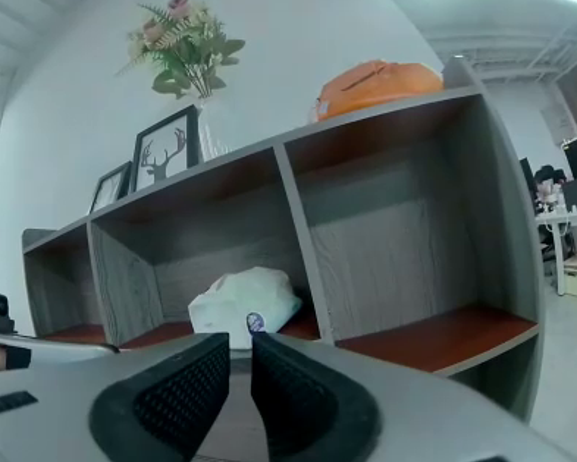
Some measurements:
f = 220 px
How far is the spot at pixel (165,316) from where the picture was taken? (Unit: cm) 38.0 cm
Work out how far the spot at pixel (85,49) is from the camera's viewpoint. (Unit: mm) 474 mm
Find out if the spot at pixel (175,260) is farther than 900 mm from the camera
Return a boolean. false
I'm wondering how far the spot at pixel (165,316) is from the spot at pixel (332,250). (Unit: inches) 13.4 in
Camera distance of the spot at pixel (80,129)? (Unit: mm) 442 mm
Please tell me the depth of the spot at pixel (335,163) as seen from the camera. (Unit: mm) 342 mm
